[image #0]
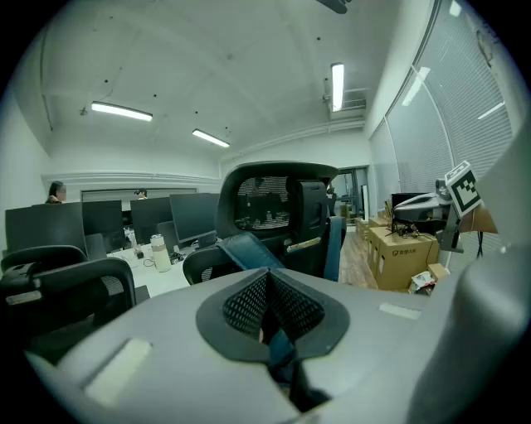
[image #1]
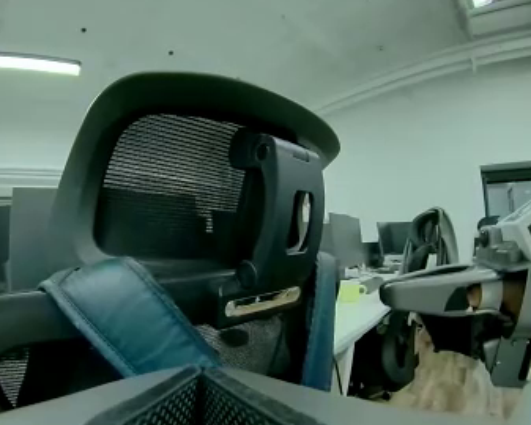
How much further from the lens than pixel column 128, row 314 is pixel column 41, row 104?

1.94 m

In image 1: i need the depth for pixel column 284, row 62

2.88 m

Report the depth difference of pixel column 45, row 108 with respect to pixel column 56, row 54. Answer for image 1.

0.31 m

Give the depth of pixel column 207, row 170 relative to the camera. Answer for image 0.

3.77 m

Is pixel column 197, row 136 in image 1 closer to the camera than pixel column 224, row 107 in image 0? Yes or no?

yes

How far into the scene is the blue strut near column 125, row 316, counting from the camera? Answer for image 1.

0.12 m

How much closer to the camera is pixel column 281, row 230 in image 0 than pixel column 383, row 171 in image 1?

2.46 m

